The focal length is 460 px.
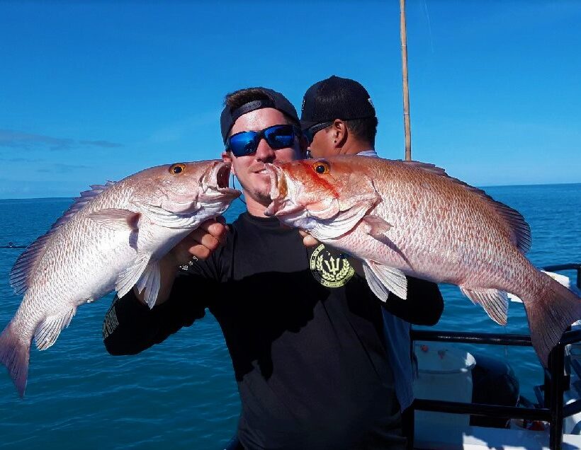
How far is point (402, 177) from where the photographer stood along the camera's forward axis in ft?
6.57

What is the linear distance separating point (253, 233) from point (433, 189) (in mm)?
996

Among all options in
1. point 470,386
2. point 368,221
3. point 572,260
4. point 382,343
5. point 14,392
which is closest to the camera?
point 368,221

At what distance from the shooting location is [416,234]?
1.94m

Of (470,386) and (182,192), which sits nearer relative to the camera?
(182,192)

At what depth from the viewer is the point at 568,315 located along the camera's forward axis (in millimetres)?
2088

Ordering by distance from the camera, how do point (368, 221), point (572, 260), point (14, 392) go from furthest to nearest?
point (572, 260) > point (14, 392) > point (368, 221)

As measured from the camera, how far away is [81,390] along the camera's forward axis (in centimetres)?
784

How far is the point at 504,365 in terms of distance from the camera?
447 cm

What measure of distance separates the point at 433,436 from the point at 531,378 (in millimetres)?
5480

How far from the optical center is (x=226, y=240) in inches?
93.7

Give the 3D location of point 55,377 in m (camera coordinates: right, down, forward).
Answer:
(-4.31, 2.80, 8.34)

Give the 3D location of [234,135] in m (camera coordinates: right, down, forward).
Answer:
(-0.31, -0.50, 2.55)

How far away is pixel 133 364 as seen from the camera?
8.95m

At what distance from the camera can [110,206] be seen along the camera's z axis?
2.19 meters

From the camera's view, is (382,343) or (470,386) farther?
(470,386)

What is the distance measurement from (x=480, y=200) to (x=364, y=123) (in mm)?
1169

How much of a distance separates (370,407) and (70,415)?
6.49m

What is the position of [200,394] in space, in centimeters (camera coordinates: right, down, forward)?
(-152, 287, 770)

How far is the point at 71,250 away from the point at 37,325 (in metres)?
0.49

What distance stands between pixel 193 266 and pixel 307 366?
773mm

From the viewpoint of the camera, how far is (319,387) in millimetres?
2154

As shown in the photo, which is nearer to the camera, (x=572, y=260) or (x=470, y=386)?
(x=470, y=386)
